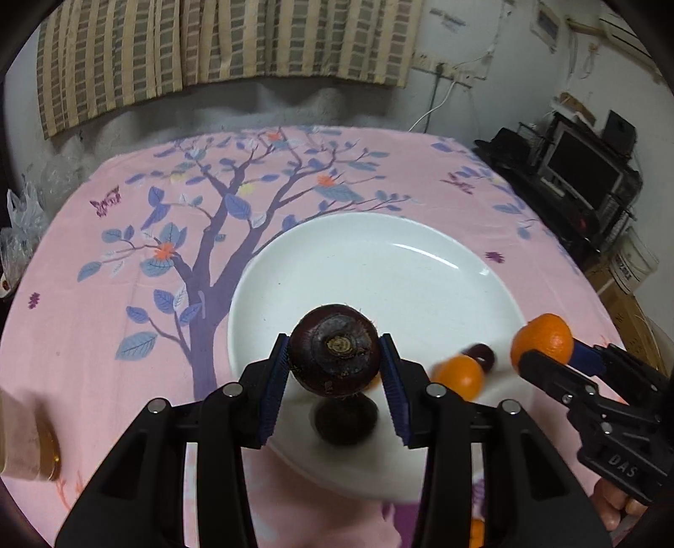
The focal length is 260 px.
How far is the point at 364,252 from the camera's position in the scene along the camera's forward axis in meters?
0.26

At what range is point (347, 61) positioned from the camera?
1.943 feet

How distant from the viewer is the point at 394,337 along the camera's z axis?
8.18 inches

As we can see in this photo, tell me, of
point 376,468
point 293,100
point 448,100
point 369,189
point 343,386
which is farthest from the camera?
point 448,100

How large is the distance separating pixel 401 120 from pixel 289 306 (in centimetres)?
105.1

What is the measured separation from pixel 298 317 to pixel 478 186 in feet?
1.44

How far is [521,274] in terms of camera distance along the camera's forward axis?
0.925 ft

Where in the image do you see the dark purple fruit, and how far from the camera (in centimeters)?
(335, 350), 10.8 centimeters

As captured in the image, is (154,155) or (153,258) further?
(154,155)

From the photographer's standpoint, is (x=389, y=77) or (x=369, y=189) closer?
(x=369, y=189)

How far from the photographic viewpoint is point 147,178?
1.032 ft

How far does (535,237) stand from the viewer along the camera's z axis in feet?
1.10

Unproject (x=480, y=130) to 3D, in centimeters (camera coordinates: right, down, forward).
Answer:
(74.1, -74.0, 99.4)

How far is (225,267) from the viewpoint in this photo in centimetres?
23.3

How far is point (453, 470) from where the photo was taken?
46mm

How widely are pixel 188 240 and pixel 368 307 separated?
202 millimetres

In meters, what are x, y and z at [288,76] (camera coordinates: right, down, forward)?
(-0.160, -0.712, 0.707)

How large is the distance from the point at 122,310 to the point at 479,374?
0.31 metres
